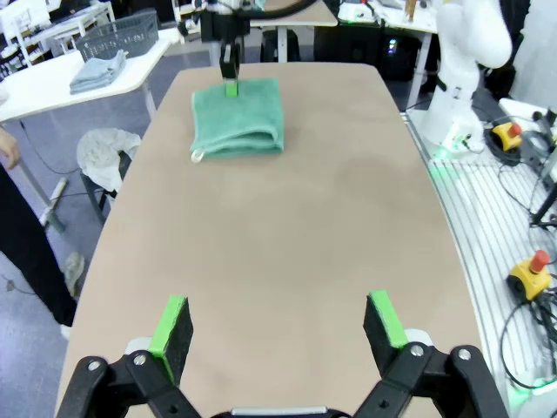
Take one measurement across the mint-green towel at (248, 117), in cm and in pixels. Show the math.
Physical size ≈ 17.6 cm
Opposite edges: (195, 122), (282, 114)
Size in the image = √((282 - 195)² + (122 - 114)²) = 87 px
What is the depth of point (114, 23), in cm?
100.5
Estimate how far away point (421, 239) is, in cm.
47.0
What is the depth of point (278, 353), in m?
0.37
